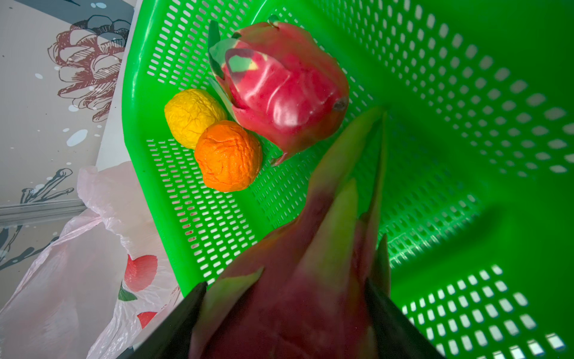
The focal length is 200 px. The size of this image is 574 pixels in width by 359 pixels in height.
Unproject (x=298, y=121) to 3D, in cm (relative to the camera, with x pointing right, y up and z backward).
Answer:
(0.8, 3.3, -13.0)

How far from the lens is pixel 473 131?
0.123 metres

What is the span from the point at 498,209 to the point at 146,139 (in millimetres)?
339

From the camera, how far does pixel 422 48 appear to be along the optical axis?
11.0cm

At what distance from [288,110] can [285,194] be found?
0.400 ft

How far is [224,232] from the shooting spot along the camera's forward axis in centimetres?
22.9

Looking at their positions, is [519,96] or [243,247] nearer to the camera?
[519,96]

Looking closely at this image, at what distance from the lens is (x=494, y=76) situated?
0.087m

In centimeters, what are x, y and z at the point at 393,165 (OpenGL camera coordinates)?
(9.2, 0.9, -17.2)

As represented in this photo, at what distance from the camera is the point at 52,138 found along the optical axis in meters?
0.528

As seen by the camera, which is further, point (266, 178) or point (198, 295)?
point (266, 178)

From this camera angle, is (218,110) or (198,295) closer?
(198,295)

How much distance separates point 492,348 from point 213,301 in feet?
0.503

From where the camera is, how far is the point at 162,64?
239mm

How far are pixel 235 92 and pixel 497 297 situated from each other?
205 mm

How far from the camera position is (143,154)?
0.234 m

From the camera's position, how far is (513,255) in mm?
125

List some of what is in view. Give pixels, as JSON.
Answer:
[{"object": "dragon fruit", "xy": [335, 193]}]
